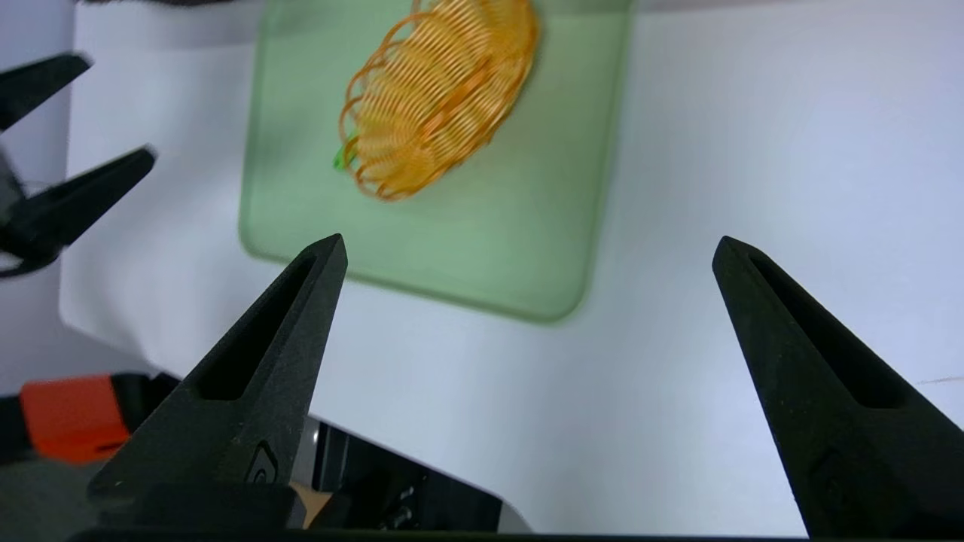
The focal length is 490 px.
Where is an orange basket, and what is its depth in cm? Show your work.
Location: (433, 89)
Edge pixels: (381, 45), (493, 132)
Size in the image = √((493 - 381)² + (132 - 45)²) = 142 px
Real size ≈ 10.9 cm
Distance from the camera = focal length × real size / size in the image = 490 × 10.9 / 142 = 37.6 cm
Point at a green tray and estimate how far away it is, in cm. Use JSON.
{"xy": [483, 245], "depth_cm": 38.7}
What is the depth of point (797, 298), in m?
0.094
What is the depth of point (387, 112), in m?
0.383
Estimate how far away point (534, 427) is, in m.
0.368
